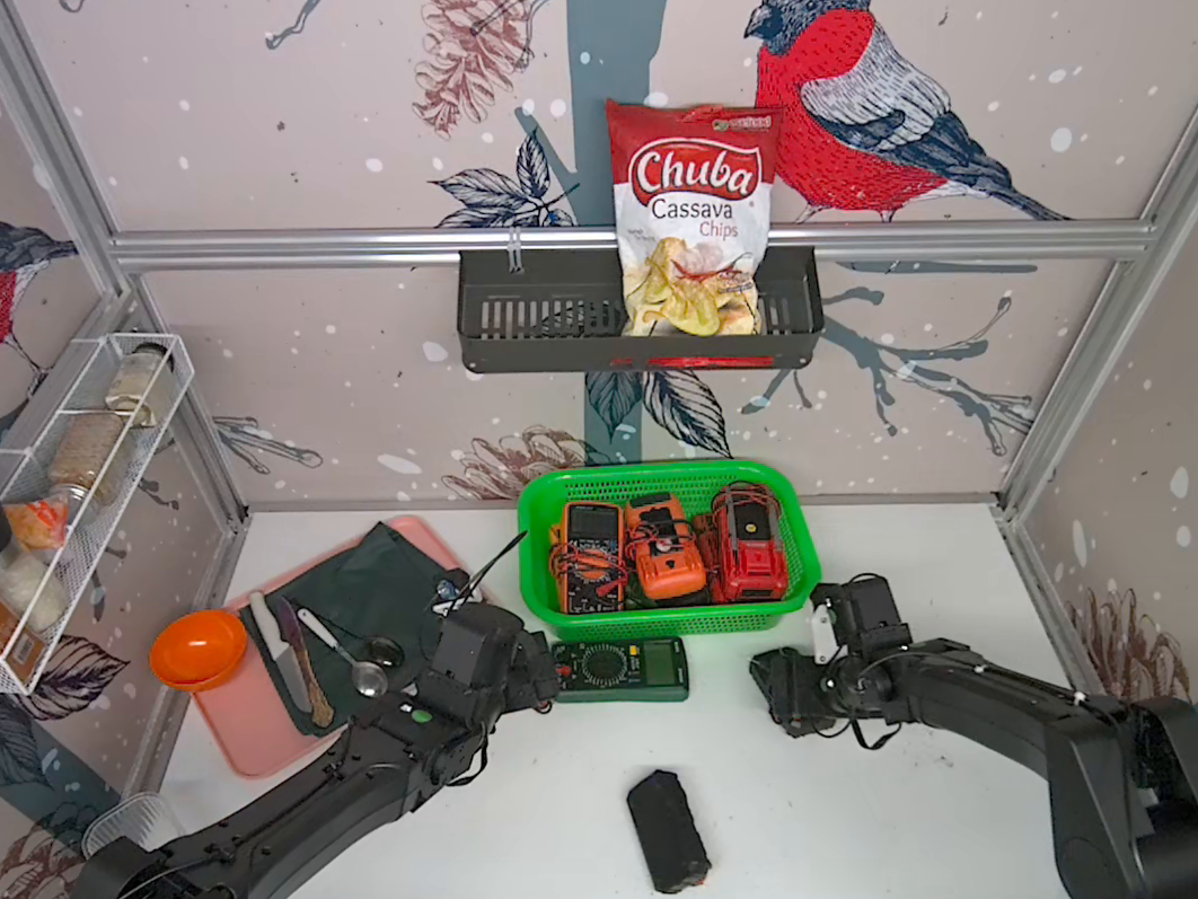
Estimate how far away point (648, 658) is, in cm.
103.5
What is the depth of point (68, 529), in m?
0.724
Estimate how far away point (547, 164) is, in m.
0.915
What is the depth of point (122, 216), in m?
0.933
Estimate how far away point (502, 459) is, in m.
1.229
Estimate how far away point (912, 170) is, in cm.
91.9
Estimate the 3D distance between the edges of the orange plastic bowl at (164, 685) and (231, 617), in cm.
10.9
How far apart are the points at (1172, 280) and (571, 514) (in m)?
0.757
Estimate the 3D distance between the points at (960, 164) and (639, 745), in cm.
75.6
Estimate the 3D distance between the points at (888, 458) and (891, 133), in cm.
48.5
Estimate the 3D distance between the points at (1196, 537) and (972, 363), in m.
0.354
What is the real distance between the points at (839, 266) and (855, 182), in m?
0.109
